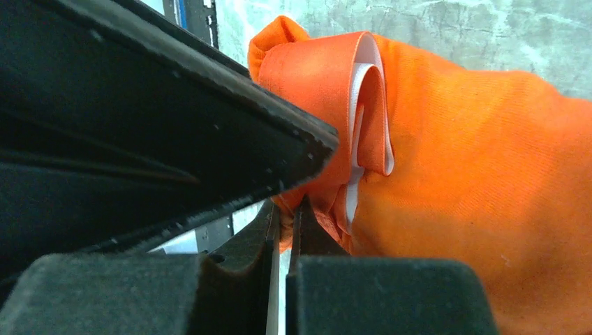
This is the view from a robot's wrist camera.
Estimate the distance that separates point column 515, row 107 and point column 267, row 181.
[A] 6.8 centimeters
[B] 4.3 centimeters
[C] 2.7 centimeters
A
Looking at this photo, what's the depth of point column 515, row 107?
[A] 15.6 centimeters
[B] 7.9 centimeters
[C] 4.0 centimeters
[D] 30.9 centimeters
B
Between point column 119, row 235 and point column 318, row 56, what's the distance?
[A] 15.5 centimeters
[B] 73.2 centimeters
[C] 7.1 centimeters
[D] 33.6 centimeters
C
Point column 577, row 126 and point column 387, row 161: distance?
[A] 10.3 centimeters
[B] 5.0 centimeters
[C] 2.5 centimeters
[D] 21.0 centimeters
B
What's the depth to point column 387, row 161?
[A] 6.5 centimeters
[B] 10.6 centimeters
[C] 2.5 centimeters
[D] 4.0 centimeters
B
